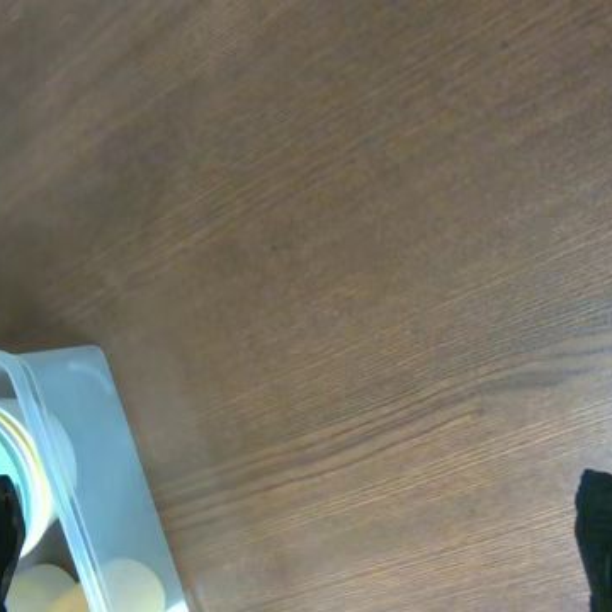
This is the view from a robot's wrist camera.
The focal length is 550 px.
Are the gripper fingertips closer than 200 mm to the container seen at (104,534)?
no

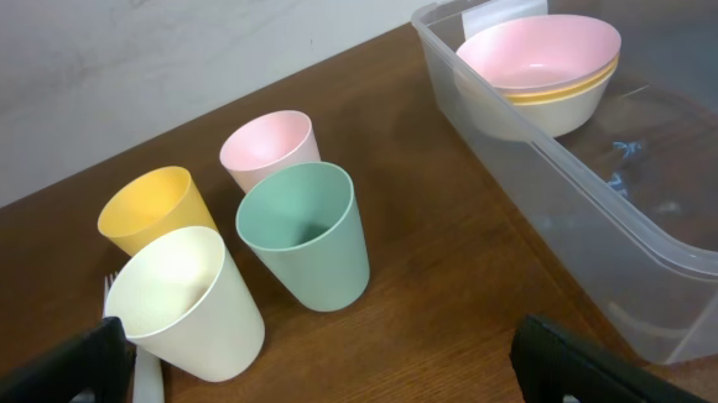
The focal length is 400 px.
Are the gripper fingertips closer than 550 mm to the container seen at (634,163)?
yes

